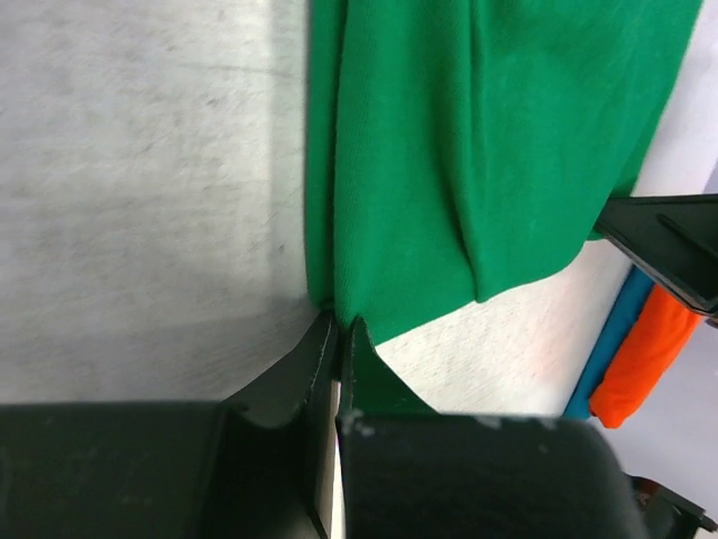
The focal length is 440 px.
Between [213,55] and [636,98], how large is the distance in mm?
243

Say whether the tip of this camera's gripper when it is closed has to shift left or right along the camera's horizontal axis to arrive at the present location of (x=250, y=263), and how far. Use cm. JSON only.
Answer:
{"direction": "left", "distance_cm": 2.4}

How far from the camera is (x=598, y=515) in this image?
1.13 inches

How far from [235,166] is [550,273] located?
8.28 inches

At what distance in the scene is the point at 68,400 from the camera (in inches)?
3.94

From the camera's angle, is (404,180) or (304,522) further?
(404,180)

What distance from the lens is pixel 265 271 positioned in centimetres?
12.4

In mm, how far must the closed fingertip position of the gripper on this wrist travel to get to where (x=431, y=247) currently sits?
47

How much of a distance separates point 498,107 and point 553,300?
0.184 metres

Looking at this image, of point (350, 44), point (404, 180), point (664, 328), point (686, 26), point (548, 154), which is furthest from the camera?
point (664, 328)

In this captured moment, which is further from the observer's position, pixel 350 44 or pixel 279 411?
pixel 350 44

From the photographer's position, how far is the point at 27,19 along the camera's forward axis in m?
0.070

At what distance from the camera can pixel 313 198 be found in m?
0.123

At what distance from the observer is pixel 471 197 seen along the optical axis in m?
0.165

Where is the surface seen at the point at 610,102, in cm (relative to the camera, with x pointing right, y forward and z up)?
(12.8, 22.0, 8.7)

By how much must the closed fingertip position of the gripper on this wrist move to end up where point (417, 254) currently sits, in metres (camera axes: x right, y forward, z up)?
(0.028, 0.015, 0.025)

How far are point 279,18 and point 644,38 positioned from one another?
0.696ft

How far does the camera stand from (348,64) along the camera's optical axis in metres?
0.111

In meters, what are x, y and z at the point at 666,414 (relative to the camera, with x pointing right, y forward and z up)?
(0.479, 0.673, -0.217)

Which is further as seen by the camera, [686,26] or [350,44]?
[686,26]

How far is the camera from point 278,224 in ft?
0.393

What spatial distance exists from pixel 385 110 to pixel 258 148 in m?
0.040

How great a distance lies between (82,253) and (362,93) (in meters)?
0.077

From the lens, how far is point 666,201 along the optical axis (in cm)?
24.3

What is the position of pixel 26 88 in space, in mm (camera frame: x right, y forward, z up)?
(-55, 73, 31)

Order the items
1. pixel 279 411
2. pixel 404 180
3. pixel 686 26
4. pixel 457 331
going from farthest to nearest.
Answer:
pixel 686 26
pixel 457 331
pixel 404 180
pixel 279 411

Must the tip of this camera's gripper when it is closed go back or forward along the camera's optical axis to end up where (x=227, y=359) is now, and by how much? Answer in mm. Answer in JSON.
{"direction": "back", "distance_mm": 22}
